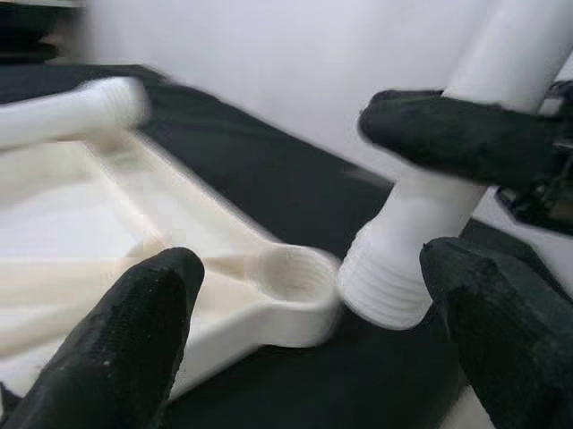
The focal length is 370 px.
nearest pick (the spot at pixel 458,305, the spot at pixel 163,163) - the spot at pixel 458,305
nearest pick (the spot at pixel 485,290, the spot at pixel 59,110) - the spot at pixel 485,290
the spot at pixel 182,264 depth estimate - 3.5 inches
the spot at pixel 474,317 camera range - 3.0 inches
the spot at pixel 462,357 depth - 3.1 inches
